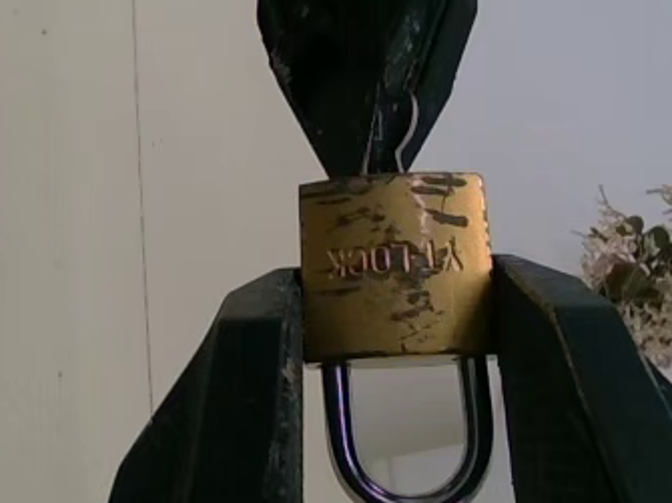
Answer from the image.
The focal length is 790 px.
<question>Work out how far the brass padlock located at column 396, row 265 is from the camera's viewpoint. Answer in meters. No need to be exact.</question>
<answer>0.10 metres.</answer>
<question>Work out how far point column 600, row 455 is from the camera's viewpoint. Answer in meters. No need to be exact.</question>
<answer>0.06 metres.</answer>
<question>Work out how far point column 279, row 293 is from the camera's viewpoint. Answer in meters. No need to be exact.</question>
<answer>0.09 metres.</answer>
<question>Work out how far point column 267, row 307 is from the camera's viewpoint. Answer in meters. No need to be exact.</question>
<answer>0.09 metres.</answer>
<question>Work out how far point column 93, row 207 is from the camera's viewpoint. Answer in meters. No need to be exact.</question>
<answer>0.32 metres.</answer>
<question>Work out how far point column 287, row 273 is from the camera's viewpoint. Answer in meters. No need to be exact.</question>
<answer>0.10 metres.</answer>
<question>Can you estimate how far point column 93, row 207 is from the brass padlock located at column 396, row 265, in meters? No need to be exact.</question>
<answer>0.25 metres.</answer>
